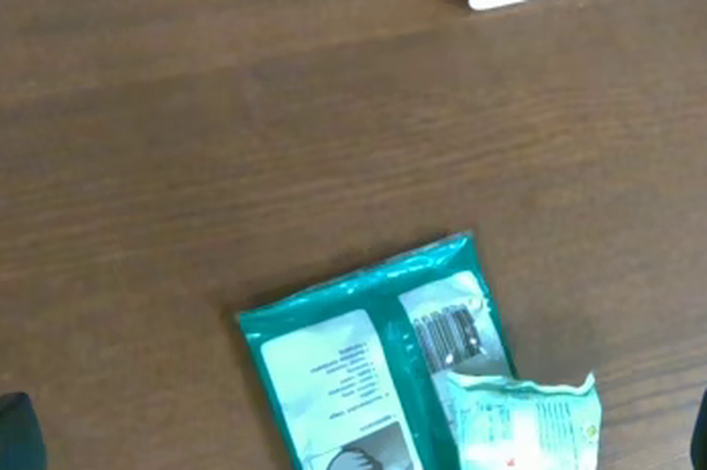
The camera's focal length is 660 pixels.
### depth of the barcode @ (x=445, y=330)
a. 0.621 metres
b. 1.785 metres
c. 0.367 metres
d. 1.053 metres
c.

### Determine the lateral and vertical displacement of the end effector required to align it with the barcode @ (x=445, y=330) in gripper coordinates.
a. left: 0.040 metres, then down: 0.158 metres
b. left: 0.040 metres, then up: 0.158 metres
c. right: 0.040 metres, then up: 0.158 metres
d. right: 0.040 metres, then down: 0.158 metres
d.

